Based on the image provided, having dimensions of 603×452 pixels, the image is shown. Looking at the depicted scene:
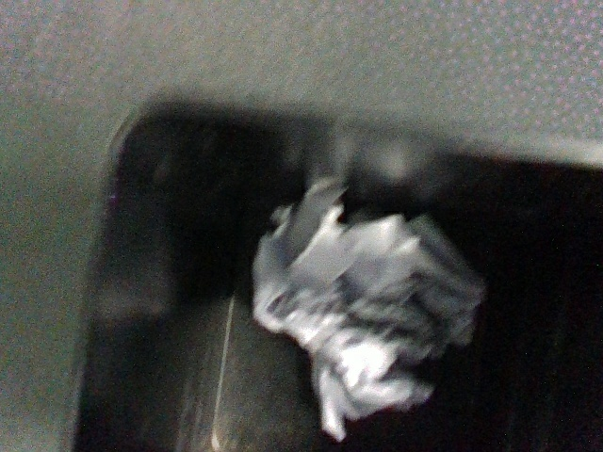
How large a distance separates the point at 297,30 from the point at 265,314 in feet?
0.345

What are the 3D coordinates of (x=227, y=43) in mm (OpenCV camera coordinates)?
(-27, -66, 207)

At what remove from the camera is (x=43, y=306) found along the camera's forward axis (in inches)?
8.21

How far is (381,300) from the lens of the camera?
15.7 cm

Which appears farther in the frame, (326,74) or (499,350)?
(326,74)

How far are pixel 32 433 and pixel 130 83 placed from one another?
131 millimetres

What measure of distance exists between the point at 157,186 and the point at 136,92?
0.123m

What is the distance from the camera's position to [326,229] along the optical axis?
0.491 feet

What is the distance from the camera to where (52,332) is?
0.208 meters

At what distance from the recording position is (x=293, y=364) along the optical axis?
204 millimetres

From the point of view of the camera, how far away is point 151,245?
99mm

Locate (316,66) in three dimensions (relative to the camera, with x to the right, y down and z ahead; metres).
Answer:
(0.005, -0.058, 0.207)

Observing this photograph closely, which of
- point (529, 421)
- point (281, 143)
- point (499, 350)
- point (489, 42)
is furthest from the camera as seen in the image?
point (489, 42)

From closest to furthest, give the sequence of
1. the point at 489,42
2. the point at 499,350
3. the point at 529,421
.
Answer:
the point at 529,421
the point at 499,350
the point at 489,42

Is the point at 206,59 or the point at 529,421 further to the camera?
the point at 206,59

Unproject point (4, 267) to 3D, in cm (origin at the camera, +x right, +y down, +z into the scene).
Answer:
(-10.8, 1.5, 20.9)

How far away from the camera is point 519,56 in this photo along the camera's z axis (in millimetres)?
206

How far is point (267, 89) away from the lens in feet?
0.680

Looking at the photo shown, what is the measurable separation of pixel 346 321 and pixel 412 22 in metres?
0.113

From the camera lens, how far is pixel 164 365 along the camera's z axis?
123 mm

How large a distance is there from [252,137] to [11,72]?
0.156 meters

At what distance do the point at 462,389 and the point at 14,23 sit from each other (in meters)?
0.205

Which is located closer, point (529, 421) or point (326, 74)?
point (529, 421)
